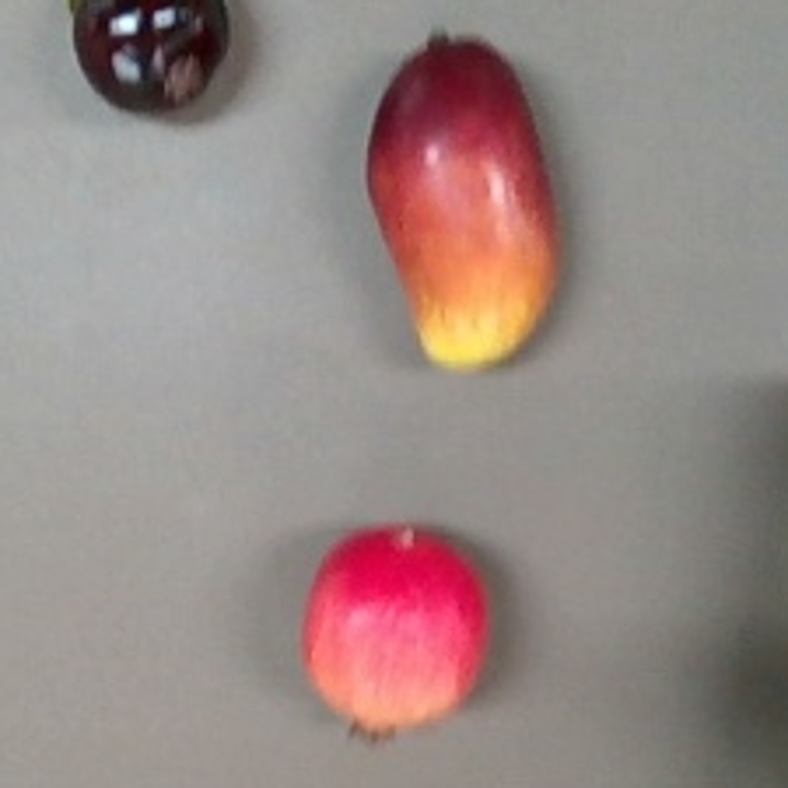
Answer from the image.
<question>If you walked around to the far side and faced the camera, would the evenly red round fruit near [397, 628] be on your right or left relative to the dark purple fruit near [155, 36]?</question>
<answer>left</answer>
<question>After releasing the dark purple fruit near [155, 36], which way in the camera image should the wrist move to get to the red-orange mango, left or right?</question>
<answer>right</answer>
